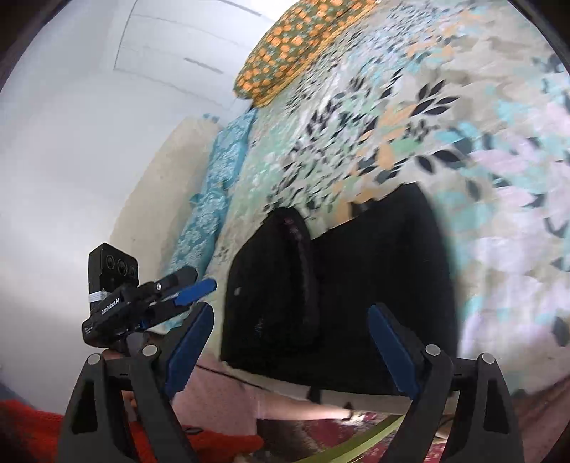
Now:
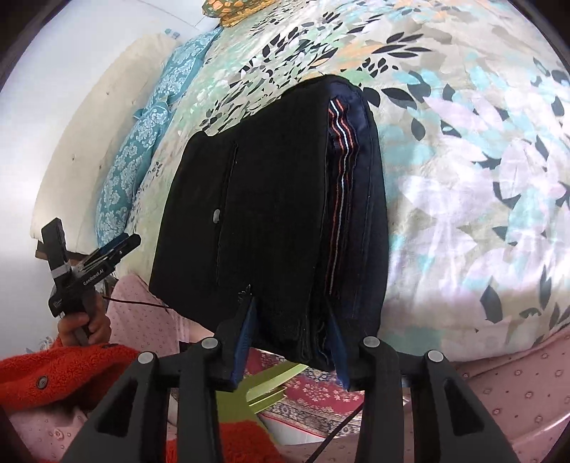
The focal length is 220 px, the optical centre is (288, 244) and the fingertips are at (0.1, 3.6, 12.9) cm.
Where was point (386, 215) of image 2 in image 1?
[460, 281]
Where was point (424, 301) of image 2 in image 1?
[505, 348]
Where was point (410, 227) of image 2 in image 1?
[486, 287]
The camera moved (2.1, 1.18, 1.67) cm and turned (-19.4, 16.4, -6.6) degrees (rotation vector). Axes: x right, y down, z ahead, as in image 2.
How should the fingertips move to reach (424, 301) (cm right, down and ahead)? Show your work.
Same point in image 1: (505, 348)
Lens distortion: too large to triangulate
Depth ~ 10.9 cm
Right of the camera ~ 8.1 cm
Down from the camera ~ 3.3 cm
Offset = (right, down, depth) - fingertips = (8.1, 3.3, 10.9) - (0.1, 3.6, 12.9) = (8.0, -0.3, -2.0) cm
Is that point where the fingertips would close? no
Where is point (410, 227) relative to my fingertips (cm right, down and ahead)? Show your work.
Same point in image 1: (486, 287)
Lens distortion: too large to triangulate
Depth ~ 12.1 cm
Right of the camera ~ 7.6 cm
Down from the camera ~ -1.1 cm
Offset = (right, down, depth) - fingertips = (7.6, -1.1, 12.1) - (0.1, 3.6, 12.9) = (7.5, -4.7, -0.8) cm
Is that point where the fingertips would close? no
